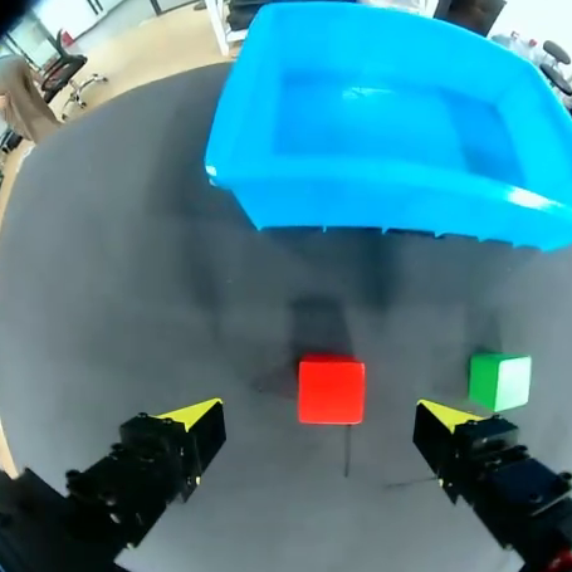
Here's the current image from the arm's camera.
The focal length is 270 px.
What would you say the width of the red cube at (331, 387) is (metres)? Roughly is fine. Roughly 0.03 m.
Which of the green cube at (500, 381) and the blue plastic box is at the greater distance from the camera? The blue plastic box is the farther one.
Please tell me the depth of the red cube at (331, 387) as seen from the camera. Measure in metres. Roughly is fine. About 0.11 m from the camera.
